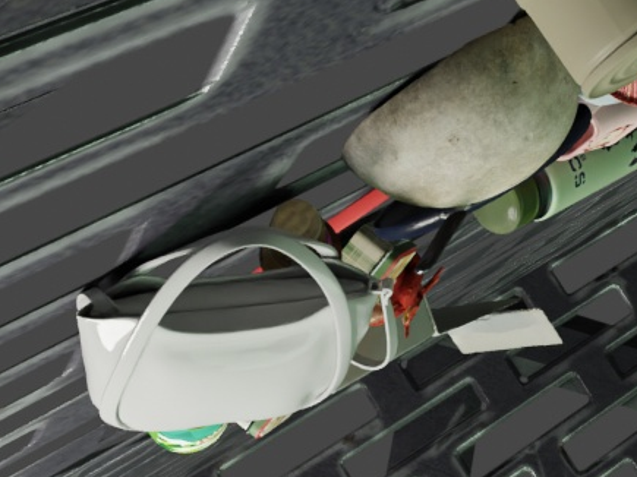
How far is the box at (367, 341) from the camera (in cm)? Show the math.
Edge pixels: (281, 205), (281, 424)
Actual size: about 19.3 cm
Apparent size = 424 - 205 = 219 px
Focal length: about 1340 px
Depth = focal length * actual size / apparent size = 1340 * 19.3 / 219 = 118.1 cm
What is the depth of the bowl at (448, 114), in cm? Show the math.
Edge pixels: (367, 185), (555, 54)
Actual size: about 15.2 cm
Apparent size = sqrt((555 - 367)^2 + (185 - 54)^2) = 229 px
Depth = focal length * actual size / apparent size = 1340 * 15.2 / 229 = 88.9 cm
